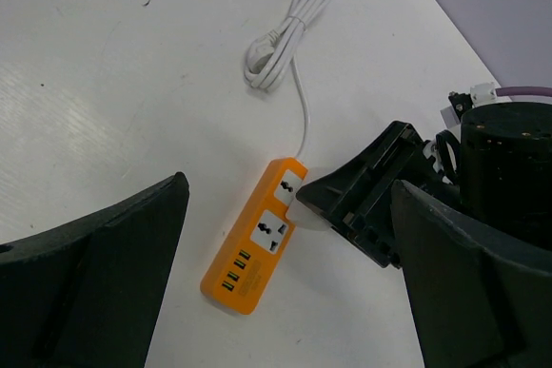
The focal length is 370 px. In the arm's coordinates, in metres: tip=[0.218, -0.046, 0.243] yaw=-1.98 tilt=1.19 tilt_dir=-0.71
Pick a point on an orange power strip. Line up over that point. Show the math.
Orange power strip: at (235, 280)
Going straight down, the gripper lands at: (142, 202)
Error right in the picture ≈ 0.080 m
Error up in the picture ≈ -0.069 m
Picture right, in the arm's axes = (cos(yaw), sin(yaw)) = (cos(-1.98), sin(-1.98)) = (-0.398, -0.917)
Picture up, in the arm's axes = (-sin(yaw), cos(yaw)) = (0.917, -0.398)
Move = error right · picture right + error up · picture up = 0.080 · (-0.398, -0.917) + (-0.069) · (0.917, -0.398) = (-0.095, -0.046) m
Goal = tip + move = (0.218, -0.046) + (-0.095, -0.046) = (0.123, -0.092) m
Distance to move = √((-0.095)² + (-0.046)²) = 0.106 m
Lined up before moving (within 0.02 m)? 0.106 ≥ 0.02, so no
